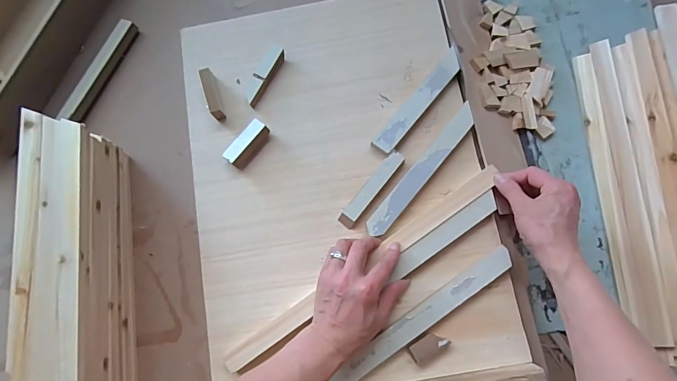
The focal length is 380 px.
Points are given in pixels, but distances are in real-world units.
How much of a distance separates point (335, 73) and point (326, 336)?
0.390 m

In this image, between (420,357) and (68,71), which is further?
(68,71)

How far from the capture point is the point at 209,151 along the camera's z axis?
1.945ft

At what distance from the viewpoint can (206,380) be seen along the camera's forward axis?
1.727 ft

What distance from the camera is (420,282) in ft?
1.735

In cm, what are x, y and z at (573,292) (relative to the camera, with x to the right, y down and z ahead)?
(25.6, 11.0, 41.3)

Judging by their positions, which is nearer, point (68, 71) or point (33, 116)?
point (33, 116)

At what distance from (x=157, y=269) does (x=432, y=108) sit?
0.481 m

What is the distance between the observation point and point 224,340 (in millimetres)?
523

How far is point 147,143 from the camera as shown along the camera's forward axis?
601 millimetres

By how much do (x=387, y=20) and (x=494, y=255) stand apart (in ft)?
1.292

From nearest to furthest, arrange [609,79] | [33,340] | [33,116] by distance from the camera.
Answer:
1. [33,340]
2. [33,116]
3. [609,79]

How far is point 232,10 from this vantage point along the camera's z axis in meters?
0.646

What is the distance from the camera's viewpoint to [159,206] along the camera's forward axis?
588 mm

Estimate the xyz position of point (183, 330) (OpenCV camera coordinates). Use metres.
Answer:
(-0.224, 0.202, 0.550)

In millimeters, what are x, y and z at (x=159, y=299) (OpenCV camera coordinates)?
(-263, 161, 560)

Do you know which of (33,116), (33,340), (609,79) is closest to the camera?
(33,340)

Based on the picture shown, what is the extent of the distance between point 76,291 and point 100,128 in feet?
0.904

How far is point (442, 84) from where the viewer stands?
22.32 inches

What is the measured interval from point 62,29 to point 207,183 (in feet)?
1.095

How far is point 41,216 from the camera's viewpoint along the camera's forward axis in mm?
478

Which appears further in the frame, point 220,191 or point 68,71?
point 68,71

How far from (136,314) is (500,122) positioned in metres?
0.619
